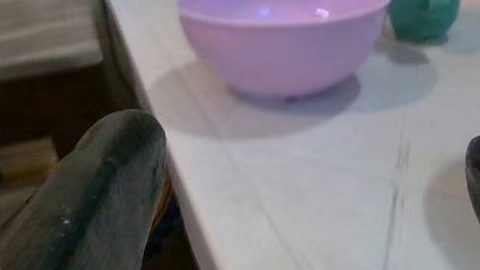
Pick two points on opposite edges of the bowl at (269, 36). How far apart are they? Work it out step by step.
Actual size ~ 11.9 cm
Edges: (186, 41), (382, 30)
Size in the image = sqrt((382 - 186)**2 + (41 - 30)**2) = 196 px
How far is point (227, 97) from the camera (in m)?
0.317
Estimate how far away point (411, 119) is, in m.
0.284
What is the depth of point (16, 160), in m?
0.856
